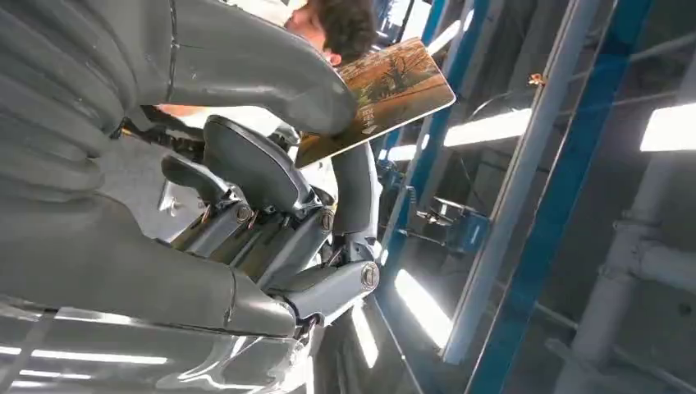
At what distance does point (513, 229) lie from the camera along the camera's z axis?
2.323 metres

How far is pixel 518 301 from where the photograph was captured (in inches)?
85.13

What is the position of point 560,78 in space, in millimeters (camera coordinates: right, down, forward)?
(1264, -724, 2104)

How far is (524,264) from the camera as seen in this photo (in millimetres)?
2136

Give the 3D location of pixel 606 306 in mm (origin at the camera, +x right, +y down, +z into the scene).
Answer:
(1337, 557, 1825)

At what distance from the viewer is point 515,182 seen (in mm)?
2243

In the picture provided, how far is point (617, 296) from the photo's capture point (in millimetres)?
1795

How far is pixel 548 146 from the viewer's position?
2211 millimetres

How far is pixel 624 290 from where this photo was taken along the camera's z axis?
1.777 meters

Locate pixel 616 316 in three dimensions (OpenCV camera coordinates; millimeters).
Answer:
(1377, 601, 1805)

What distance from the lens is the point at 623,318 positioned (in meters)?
1.804

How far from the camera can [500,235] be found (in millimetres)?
2322
